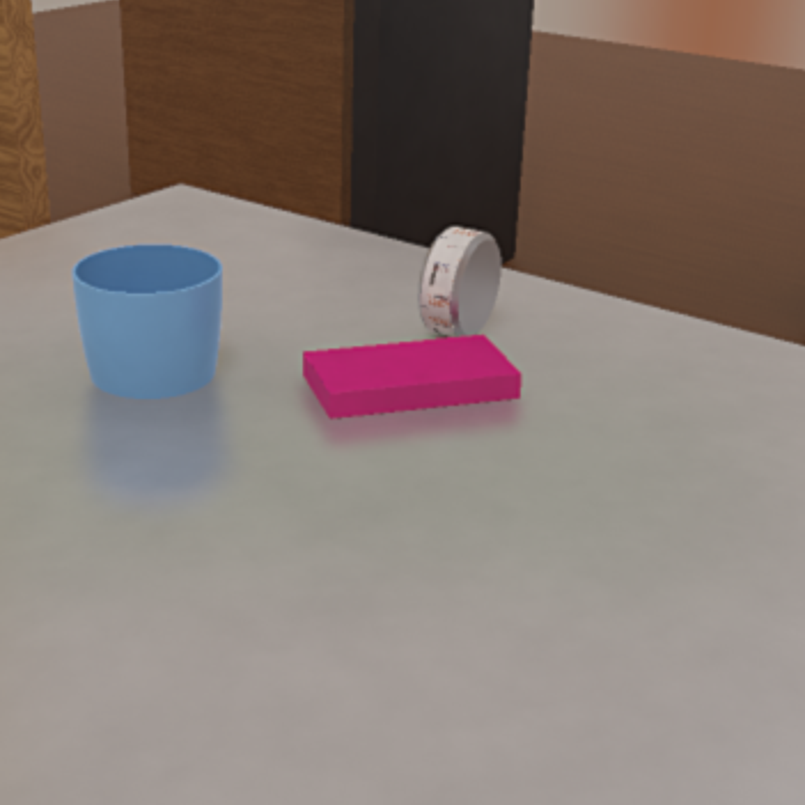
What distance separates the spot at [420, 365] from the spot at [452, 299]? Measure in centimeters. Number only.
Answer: 8.0
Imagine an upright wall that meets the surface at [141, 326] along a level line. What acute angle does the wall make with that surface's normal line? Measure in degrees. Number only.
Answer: 87
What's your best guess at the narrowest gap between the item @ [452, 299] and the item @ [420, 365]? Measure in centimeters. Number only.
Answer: 1.8
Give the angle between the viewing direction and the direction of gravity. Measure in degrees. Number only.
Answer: 65
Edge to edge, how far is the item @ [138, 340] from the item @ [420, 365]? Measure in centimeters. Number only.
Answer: 6.3
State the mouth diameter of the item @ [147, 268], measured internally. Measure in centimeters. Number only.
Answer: 10.4
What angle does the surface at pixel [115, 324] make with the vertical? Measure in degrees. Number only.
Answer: 3
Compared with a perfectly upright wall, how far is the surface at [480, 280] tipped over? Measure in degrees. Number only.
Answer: 0
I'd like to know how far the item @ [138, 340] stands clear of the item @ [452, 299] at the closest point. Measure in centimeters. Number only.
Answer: 15.7
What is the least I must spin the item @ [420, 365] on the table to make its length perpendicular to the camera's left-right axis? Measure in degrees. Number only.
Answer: 71
